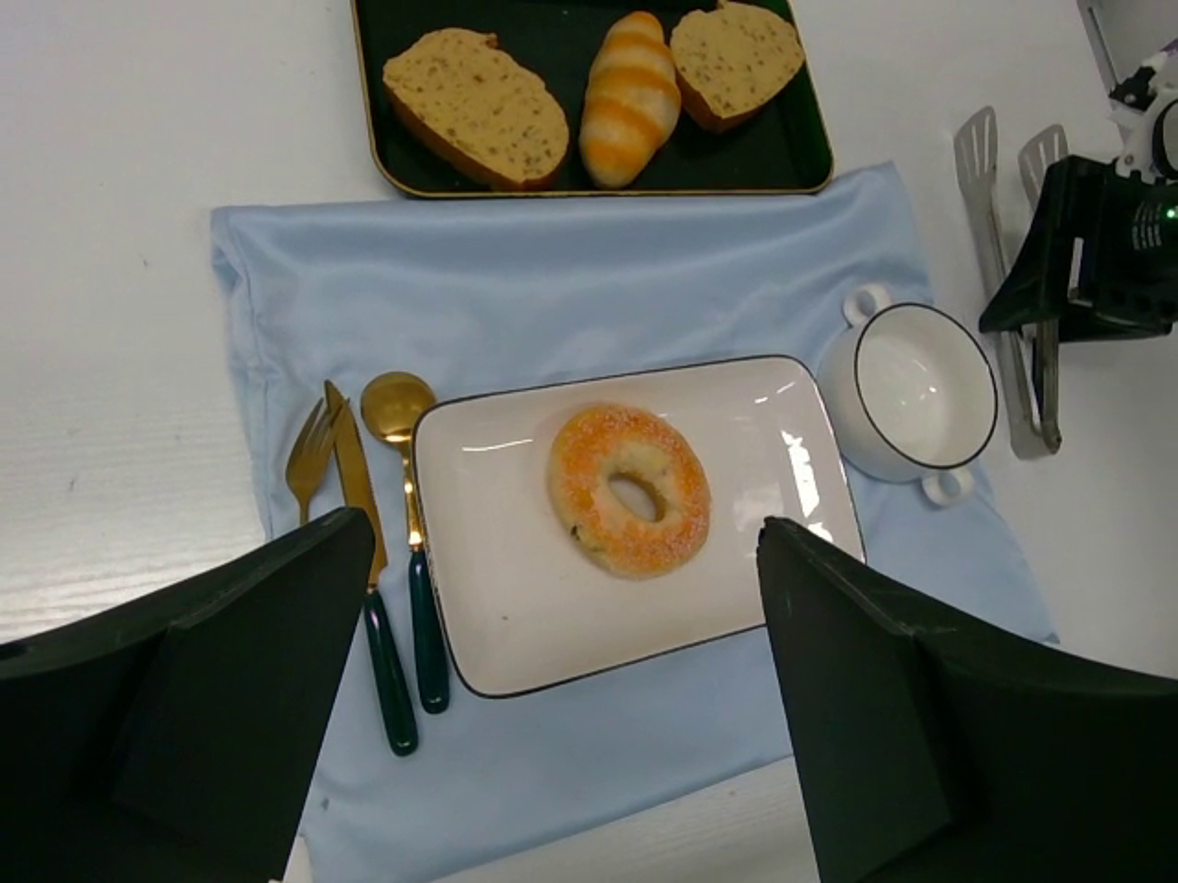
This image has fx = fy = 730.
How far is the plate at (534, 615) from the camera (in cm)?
40.3
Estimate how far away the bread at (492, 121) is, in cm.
42.5
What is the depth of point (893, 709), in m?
0.086
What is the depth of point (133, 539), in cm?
34.7
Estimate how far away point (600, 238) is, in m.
0.441
